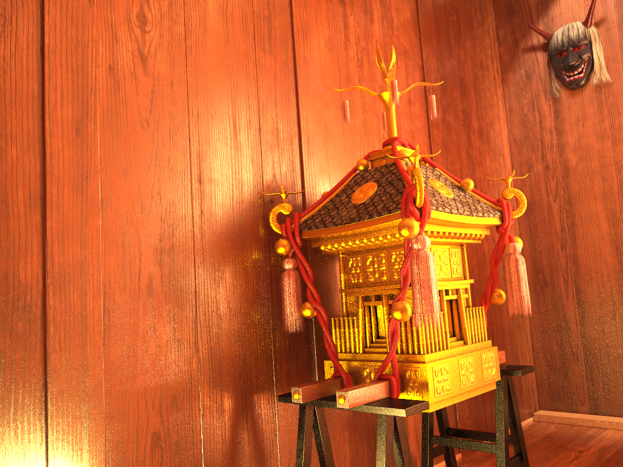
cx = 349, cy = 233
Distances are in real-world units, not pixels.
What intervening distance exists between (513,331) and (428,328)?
169cm

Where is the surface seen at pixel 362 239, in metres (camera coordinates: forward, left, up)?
(1.54, -0.04, -0.02)

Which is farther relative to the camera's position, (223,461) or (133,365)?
(223,461)

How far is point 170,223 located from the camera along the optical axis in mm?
1460

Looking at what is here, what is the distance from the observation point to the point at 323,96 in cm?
198

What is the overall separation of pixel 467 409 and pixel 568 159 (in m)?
1.41

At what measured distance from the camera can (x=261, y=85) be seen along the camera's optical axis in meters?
1.77

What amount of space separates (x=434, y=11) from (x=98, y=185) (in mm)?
1949

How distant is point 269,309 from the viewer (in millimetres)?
1666

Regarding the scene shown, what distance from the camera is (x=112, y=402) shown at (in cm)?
129

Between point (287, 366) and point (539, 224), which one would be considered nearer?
point (287, 366)

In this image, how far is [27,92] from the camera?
1242 millimetres

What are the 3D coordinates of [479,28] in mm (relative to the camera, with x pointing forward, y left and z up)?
(2992, -723, 1142)

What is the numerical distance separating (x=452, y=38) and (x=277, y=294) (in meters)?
1.76

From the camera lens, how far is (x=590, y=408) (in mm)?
2724

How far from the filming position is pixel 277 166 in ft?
5.80

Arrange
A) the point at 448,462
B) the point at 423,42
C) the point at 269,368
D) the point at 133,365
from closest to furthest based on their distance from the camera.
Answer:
1. the point at 133,365
2. the point at 269,368
3. the point at 448,462
4. the point at 423,42

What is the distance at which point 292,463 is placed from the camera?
165 centimetres

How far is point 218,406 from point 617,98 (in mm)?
2380

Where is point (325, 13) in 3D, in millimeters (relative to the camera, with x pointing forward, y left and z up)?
(2049, 91, 840)

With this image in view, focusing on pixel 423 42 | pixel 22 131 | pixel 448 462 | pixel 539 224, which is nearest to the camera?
pixel 22 131

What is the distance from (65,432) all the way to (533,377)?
2.38 metres

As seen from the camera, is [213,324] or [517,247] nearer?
[213,324]
